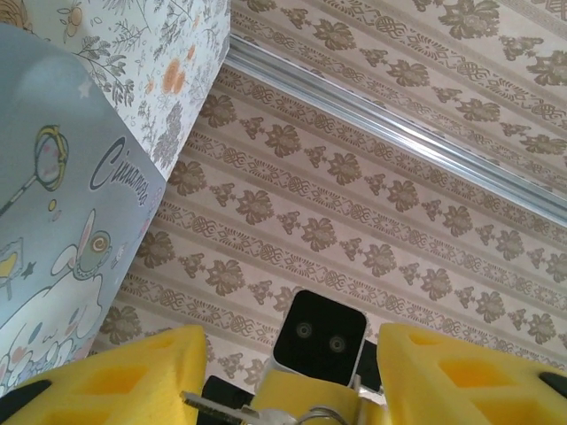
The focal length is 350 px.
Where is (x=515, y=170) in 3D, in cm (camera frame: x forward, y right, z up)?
(70.3, 47.0, 8.8)

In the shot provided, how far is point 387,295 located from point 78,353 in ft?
1.952

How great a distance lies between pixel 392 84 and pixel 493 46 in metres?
0.178

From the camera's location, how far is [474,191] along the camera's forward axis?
0.744 meters

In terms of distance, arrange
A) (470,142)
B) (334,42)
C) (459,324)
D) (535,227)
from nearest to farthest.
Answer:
(334,42) < (470,142) < (459,324) < (535,227)

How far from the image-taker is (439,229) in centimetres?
72.1

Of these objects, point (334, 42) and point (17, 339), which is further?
point (334, 42)

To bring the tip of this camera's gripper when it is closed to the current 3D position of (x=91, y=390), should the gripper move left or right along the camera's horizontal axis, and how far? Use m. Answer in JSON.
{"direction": "left", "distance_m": 0.039}

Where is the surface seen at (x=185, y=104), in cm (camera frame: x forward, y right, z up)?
(48.7, -14.3, 15.3)

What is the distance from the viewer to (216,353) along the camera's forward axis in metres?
0.620

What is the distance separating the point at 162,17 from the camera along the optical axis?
0.976 feet

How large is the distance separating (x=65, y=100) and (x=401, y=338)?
3.88 inches

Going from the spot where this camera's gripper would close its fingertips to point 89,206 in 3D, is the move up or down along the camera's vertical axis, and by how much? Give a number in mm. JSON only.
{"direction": "up", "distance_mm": 37}

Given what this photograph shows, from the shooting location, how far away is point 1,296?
3.71 inches

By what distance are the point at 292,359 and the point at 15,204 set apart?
134 millimetres

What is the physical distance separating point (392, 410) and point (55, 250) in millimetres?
112

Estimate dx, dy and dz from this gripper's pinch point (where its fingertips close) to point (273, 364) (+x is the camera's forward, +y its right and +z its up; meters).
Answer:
(0.075, -0.008, -0.040)

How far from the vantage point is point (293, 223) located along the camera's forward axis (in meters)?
0.665

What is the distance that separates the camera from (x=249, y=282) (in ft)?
2.104

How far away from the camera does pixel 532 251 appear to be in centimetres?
76.0

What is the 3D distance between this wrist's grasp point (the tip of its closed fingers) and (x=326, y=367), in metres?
0.089

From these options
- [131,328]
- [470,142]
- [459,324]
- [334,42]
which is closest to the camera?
[334,42]

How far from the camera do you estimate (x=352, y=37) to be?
52.5 centimetres

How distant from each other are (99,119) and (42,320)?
8.0cm

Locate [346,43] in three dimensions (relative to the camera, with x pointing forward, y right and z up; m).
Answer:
(0.543, 0.095, 0.268)

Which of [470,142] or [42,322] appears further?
[470,142]

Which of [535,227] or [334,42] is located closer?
[334,42]
